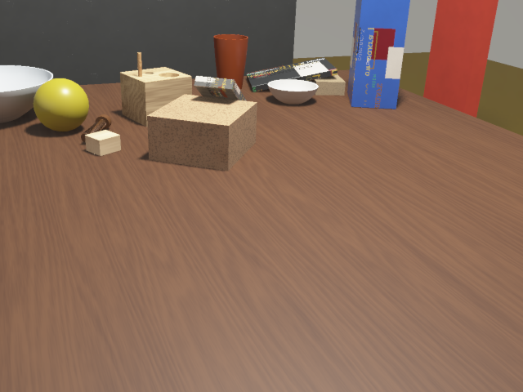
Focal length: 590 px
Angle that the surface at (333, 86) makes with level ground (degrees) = 90
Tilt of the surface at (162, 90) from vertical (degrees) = 0
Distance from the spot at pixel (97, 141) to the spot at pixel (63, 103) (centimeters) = 8.6
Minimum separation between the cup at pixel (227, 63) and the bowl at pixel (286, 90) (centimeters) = 6.3
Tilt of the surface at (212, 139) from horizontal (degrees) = 90
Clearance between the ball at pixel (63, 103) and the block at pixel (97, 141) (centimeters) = 5.2
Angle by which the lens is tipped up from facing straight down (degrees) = 66
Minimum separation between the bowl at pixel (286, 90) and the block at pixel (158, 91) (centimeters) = 14.6
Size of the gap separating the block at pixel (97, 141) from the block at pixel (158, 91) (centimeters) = 8.6
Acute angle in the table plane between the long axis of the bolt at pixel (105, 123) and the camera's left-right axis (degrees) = 85
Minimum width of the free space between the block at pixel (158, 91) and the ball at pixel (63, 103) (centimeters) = 6.3
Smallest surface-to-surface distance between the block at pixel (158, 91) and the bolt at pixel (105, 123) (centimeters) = 4.1
